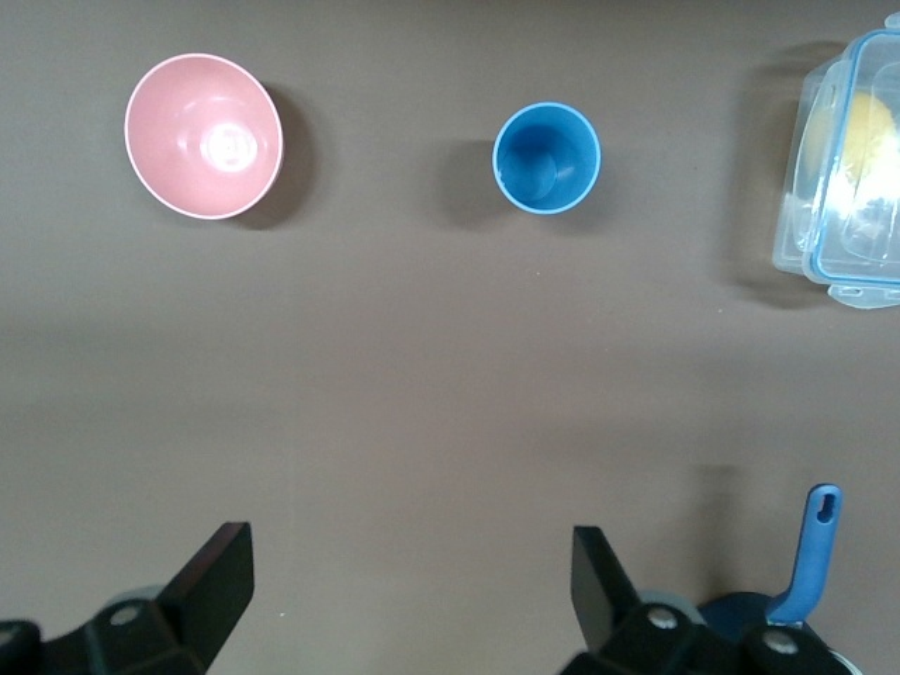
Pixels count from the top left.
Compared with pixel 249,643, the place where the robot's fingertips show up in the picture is higher.
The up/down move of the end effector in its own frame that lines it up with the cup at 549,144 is 0.197 metres up.
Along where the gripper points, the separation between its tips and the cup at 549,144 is 0.349 metres.
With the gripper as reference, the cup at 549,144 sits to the right.
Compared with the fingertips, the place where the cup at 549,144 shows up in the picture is higher.
